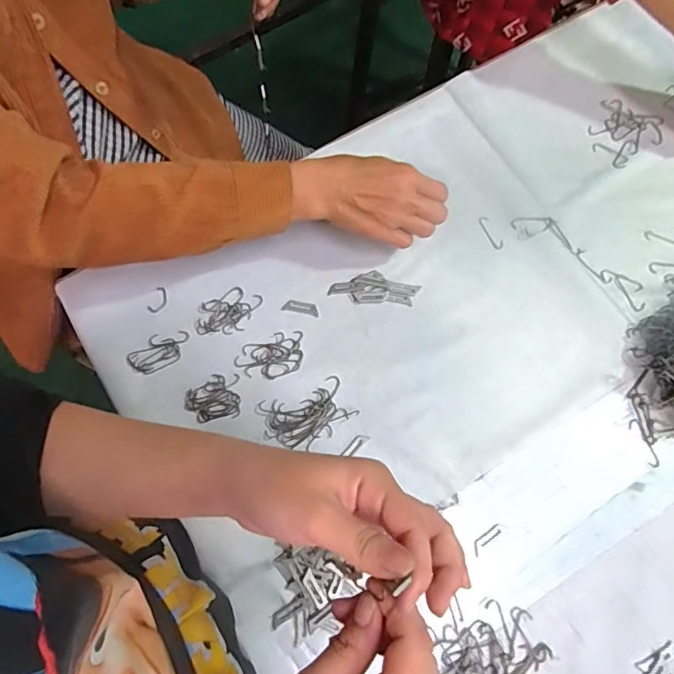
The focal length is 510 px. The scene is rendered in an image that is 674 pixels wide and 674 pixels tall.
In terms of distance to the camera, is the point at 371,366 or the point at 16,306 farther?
the point at 16,306

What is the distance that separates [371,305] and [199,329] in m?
0.168

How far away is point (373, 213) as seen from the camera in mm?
458

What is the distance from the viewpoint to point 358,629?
0.226 m

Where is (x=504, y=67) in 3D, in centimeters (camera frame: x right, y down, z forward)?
(19.7, -31.8, 59.7)

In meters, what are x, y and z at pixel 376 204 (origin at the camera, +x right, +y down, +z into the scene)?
(0.036, -0.120, 0.456)

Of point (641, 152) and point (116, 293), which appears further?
point (641, 152)

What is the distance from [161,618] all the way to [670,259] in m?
0.568

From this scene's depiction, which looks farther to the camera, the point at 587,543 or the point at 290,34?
the point at 290,34

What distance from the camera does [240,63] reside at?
1.453 m

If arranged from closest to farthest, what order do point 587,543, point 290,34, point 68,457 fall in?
point 68,457, point 587,543, point 290,34

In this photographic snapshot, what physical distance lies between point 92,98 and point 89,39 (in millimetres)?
53

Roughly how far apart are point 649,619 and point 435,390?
254 millimetres

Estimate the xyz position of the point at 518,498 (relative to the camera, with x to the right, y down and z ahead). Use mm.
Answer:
(160, 143, 448)

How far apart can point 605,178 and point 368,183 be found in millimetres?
289

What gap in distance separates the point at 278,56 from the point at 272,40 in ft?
0.174

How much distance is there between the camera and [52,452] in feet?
0.893

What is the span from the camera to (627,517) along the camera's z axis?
0.444 m

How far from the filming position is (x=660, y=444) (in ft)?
1.532

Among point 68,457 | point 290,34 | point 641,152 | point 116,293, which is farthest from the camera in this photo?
point 290,34

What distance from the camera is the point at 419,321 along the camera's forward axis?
49.6cm

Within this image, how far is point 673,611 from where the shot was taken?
421mm

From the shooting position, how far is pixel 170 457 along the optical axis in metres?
0.265
